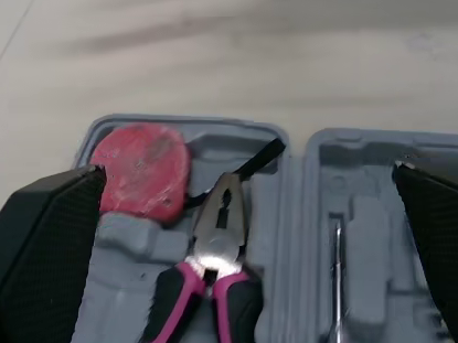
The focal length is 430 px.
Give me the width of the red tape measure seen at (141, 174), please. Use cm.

5.7 cm

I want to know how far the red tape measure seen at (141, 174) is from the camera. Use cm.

23.2 cm

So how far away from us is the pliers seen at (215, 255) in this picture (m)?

0.203 m

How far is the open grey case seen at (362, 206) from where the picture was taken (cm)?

21.2 cm

